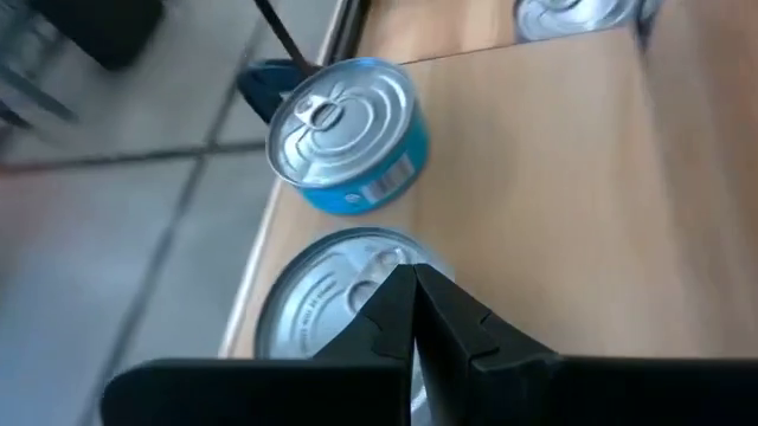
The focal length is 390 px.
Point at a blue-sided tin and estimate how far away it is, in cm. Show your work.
Pixel: (348, 143)
Endpoints: (271, 164), (421, 114)
Apparent size = sqrt((421 - 271)^2 + (164 - 114)^2) = 158 px
Physical size ≈ 8.0 cm
Depth = focal length * physical size / apparent size = 390 * 8.0 / 158 = 19.7 cm
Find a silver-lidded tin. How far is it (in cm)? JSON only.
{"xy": [309, 297], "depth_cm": 15.1}
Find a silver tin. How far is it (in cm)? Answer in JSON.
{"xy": [559, 19], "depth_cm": 23.0}
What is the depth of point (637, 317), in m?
0.138
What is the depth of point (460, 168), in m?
0.194
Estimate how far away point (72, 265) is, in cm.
177.1
